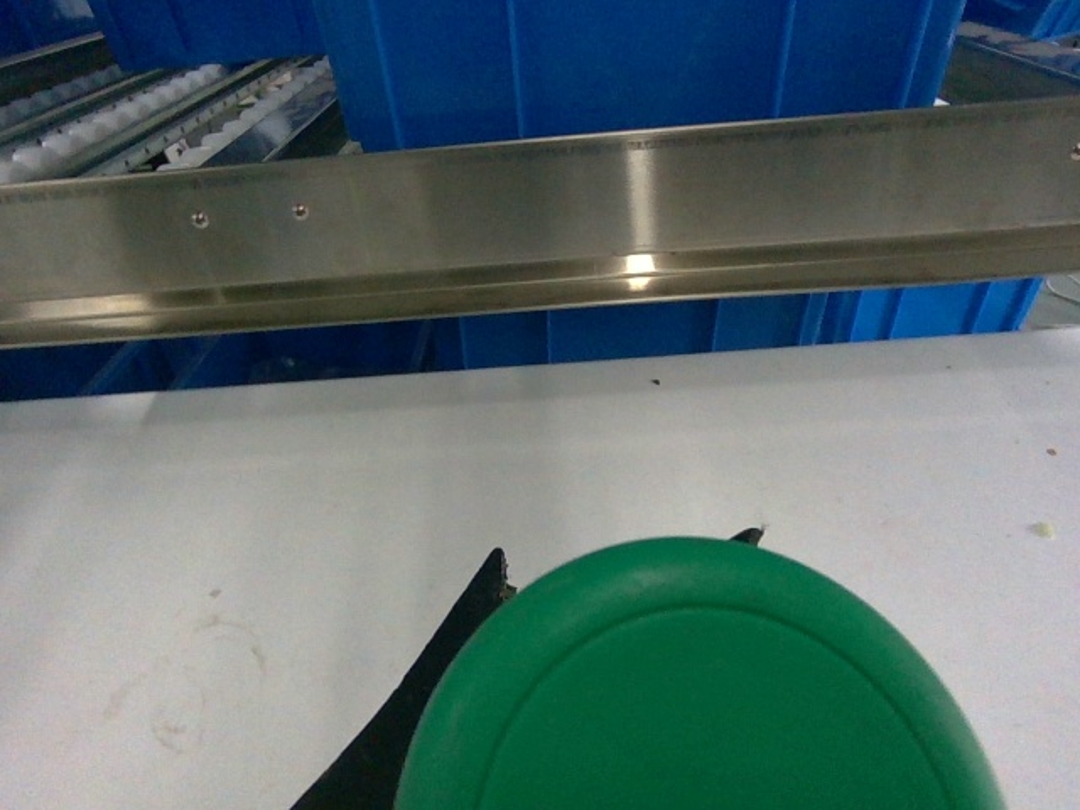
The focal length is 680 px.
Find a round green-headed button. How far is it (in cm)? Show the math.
Pixel: (692, 692)
Opposite edges: (446, 673), (935, 673)
Span in pixels = 935 - 446 = 489 px
Actual span ≈ 5.6 cm
Depth = focal length × actual span / span in pixels = 680 × 5.6 / 489 = 7.8 cm
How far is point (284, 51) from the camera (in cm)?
78.7
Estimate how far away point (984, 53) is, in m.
0.47
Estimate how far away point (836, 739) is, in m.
0.07
